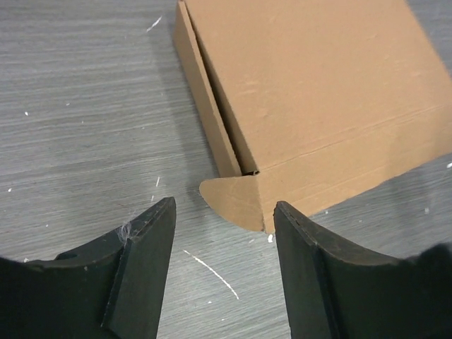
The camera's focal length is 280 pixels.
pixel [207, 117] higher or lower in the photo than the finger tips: higher
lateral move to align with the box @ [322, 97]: right by 9.1 centimetres
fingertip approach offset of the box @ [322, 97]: 13.4 centimetres
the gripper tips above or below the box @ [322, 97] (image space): below
